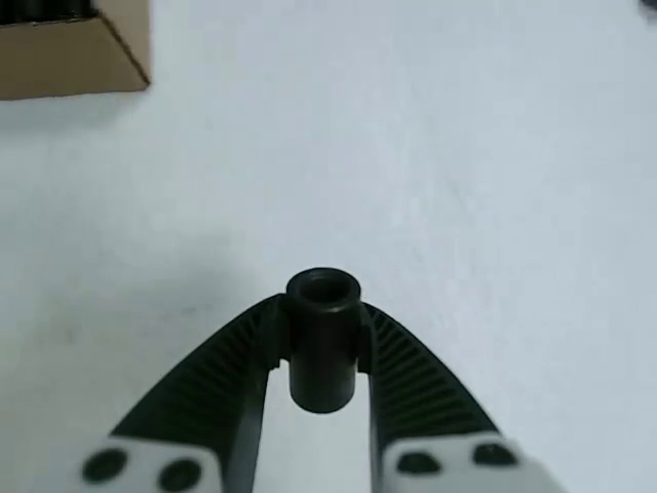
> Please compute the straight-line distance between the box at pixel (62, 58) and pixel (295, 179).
0.116 m
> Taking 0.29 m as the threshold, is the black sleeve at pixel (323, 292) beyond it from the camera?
no
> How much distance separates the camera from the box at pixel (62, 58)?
0.206 m
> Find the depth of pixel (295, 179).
0.229 m
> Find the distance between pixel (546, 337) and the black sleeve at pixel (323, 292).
0.125 m
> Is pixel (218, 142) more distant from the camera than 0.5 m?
no
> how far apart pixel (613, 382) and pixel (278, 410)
0.147 m
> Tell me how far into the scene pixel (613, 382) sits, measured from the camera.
0.204 m
